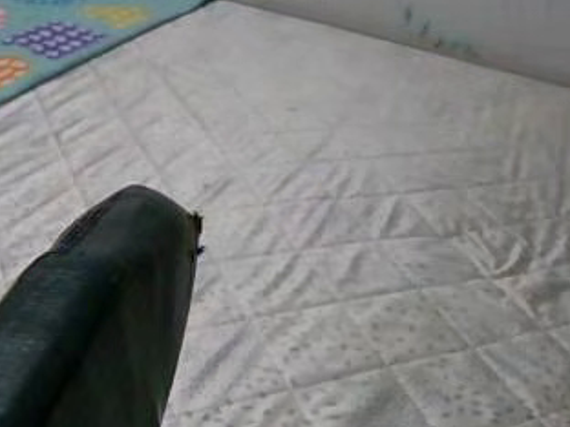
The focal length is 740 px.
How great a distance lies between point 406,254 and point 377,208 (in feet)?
0.303

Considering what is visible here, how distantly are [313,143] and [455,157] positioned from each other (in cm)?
20.3

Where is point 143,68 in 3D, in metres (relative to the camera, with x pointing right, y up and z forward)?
(-0.212, 0.222, 1.180)

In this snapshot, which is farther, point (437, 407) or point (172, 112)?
point (172, 112)

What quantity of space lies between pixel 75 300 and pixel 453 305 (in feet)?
2.359

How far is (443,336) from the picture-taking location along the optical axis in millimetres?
714

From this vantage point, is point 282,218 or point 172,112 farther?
point 172,112

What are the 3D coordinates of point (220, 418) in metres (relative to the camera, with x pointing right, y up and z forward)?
(-0.049, -0.161, 0.604)

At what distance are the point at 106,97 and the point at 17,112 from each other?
121 mm

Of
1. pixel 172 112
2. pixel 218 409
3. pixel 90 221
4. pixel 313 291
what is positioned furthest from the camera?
pixel 172 112

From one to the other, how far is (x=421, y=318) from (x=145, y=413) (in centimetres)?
67.2

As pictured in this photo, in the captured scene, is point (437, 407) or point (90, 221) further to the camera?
point (437, 407)

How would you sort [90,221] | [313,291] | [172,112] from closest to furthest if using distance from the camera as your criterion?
[90,221], [313,291], [172,112]

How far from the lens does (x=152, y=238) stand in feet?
0.282

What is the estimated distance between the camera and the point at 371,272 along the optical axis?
2.589ft

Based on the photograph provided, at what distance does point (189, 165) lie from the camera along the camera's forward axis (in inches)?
37.08

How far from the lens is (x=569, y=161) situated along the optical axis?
3.532ft

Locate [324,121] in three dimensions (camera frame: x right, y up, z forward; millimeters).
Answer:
(59, 134, 1092)

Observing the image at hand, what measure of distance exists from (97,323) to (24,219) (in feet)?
2.562

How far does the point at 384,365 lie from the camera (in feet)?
2.203

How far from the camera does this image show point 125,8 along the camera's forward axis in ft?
4.549

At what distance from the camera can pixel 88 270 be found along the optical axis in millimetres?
74

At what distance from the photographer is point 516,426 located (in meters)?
0.626
